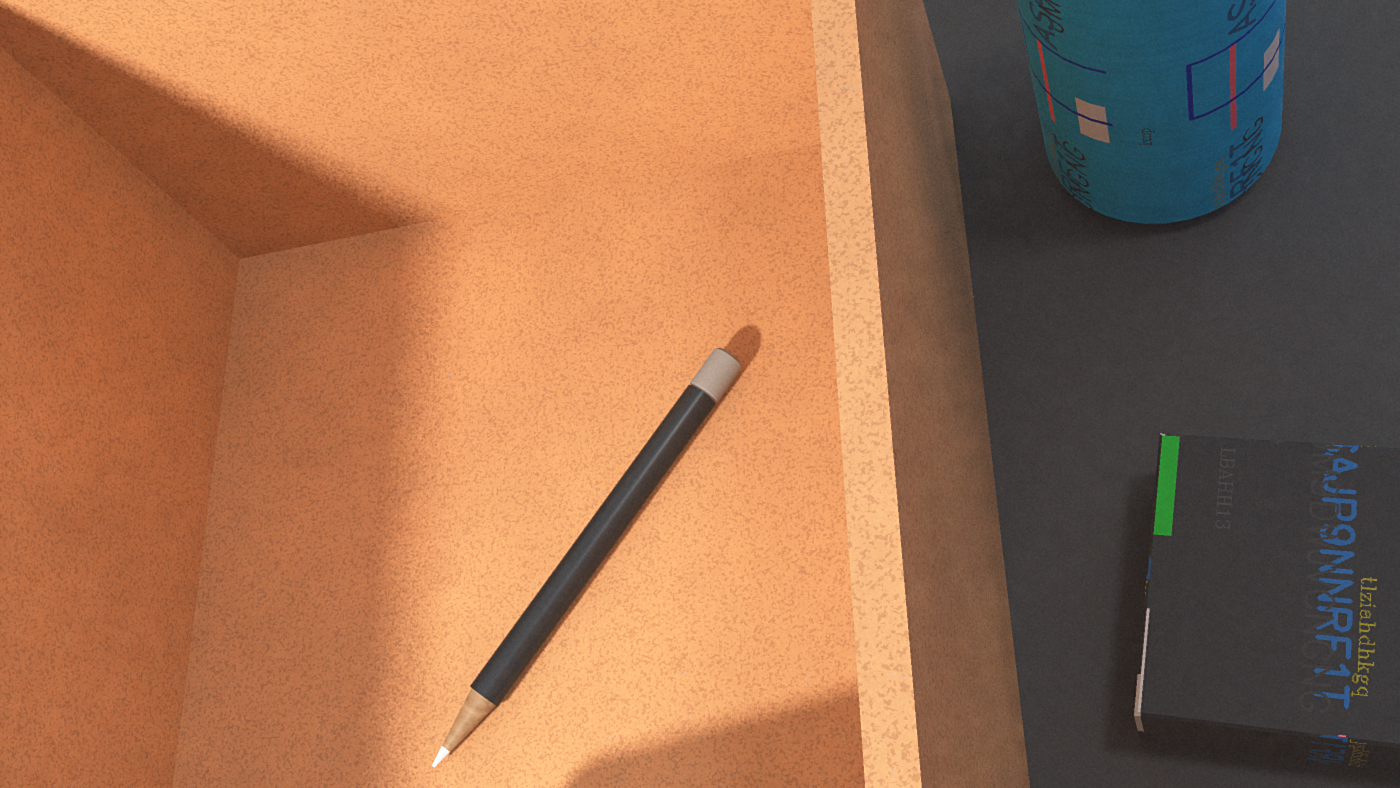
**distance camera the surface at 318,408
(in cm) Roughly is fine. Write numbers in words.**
fifty-one centimetres

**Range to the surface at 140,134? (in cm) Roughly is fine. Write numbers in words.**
forty-eight centimetres

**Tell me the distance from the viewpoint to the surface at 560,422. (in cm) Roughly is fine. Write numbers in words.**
forty-eight centimetres

